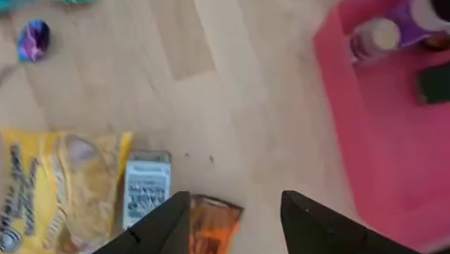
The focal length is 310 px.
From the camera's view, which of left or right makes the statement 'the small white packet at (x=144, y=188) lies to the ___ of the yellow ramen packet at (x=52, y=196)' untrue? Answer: left
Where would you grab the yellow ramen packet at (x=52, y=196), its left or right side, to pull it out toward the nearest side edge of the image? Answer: left
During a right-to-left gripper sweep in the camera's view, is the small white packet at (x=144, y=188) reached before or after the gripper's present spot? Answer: after
